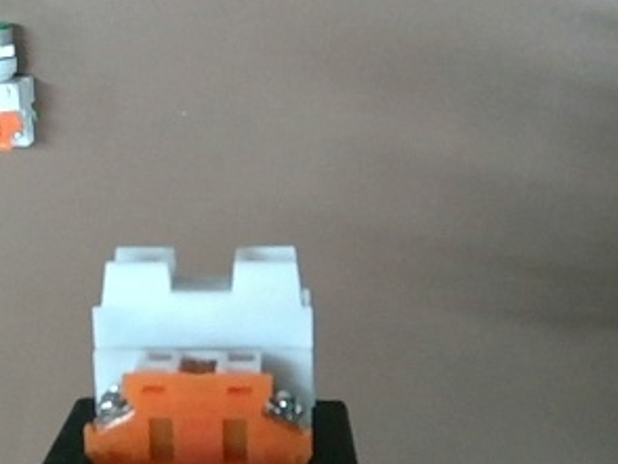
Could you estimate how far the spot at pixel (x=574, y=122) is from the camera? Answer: Looks like 0.442 metres.
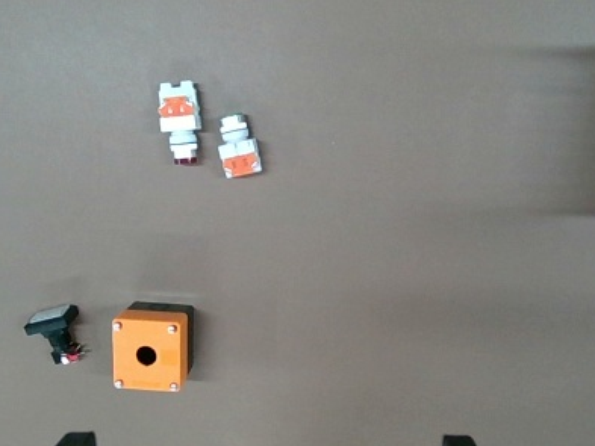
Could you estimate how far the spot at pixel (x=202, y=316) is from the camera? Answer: Looks like 0.663 metres.
